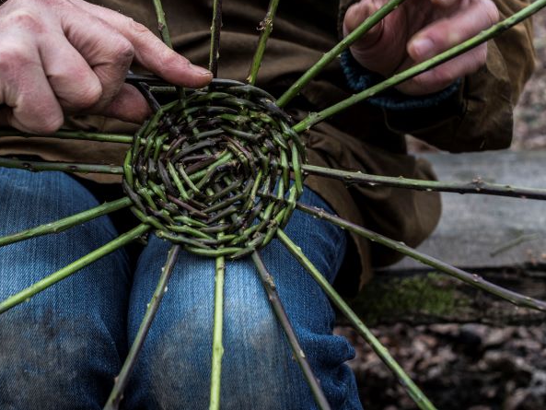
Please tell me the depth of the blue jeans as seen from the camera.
62 centimeters.
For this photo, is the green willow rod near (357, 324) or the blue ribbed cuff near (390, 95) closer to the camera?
The green willow rod.
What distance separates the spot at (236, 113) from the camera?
60 centimeters.
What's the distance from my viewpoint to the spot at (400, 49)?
64 centimeters.
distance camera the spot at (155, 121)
58 centimeters.
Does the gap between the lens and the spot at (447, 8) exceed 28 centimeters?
Yep.
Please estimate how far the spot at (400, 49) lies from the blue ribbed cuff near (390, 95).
4 centimeters.
